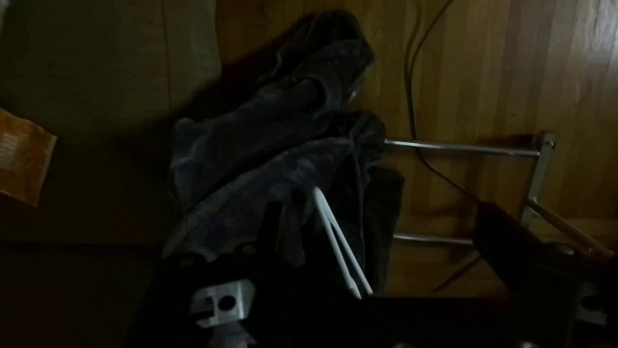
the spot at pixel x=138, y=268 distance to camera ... 61 cm
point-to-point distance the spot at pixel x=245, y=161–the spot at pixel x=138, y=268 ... 38 cm
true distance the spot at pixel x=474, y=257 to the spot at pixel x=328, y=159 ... 71 cm
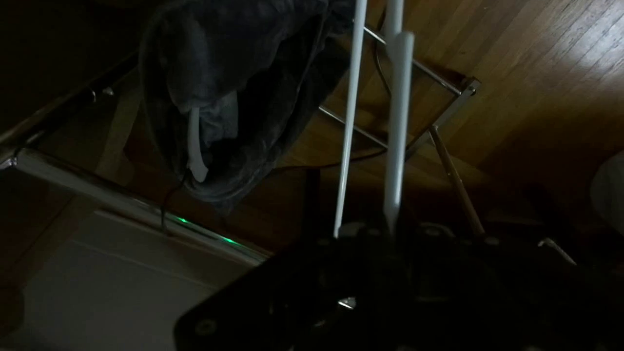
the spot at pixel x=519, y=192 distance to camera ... 134 cm
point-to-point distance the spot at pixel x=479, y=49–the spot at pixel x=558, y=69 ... 26 cm
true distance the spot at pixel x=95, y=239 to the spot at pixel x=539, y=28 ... 163 cm
